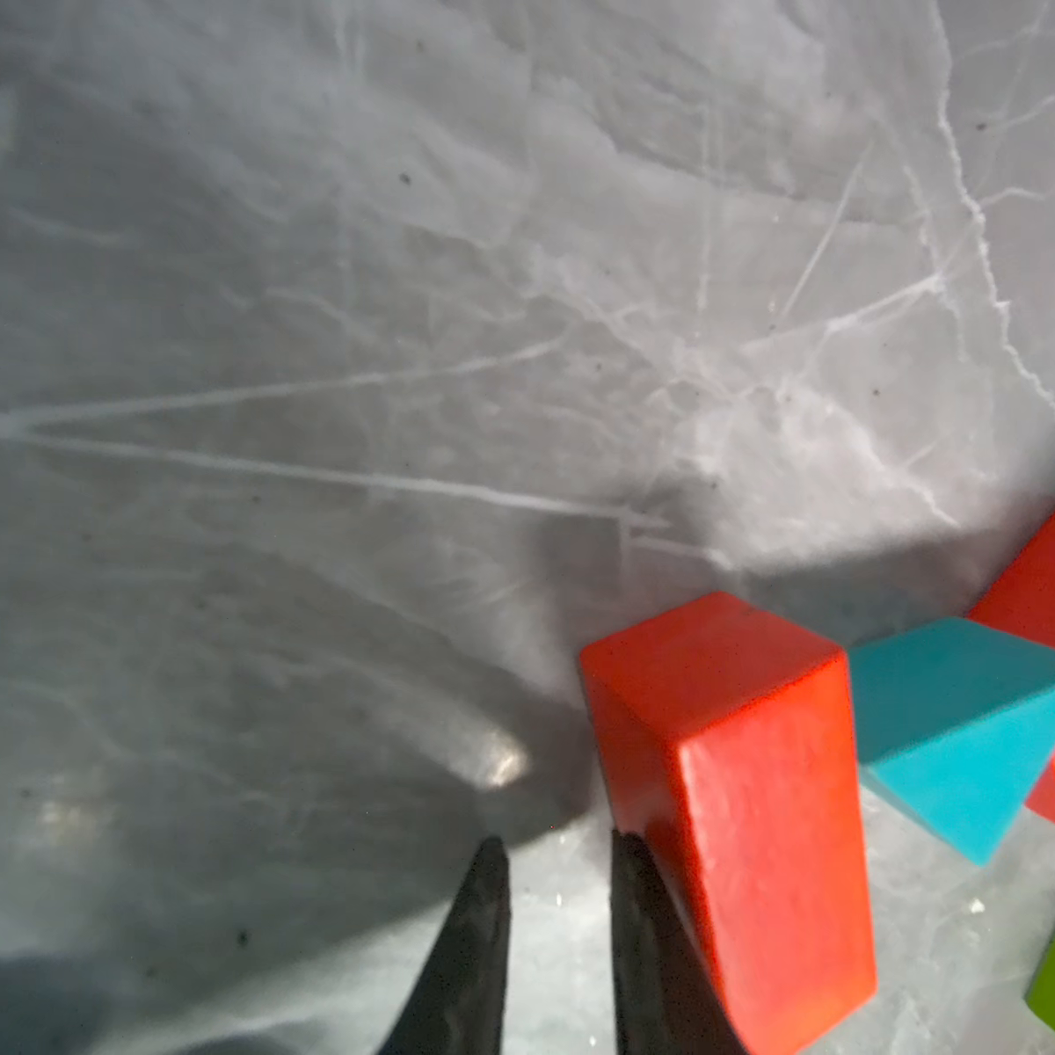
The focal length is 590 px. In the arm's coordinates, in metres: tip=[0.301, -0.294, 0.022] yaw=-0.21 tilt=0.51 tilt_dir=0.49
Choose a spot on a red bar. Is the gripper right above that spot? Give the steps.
Red bar: at (742, 823)
Where the gripper would land: (560, 831)
Error right in the image ≈ 0.011 m
Error up in the image ≈ 0.019 m
Image right, in the arm's axes = (cos(yaw), sin(yaw)) = (cos(-0.21), sin(-0.21)) = (0.978, -0.208)
Image up, in the arm's axes = (-sin(yaw), cos(yaw)) = (0.208, 0.978)
Move = error right × image right + error up × image up = 0.011 × (0.978, -0.208) + 0.019 × (0.208, 0.978) = (0.015, 0.016) m
Target = tip + move = (0.301, -0.294) + (0.015, 0.016) = (0.316, -0.278) m
Distance to move = √(0.015² + 0.016²) = 0.022 m
Lined up (within 0.02 m)? 0.022 ≥ 0.02, so no
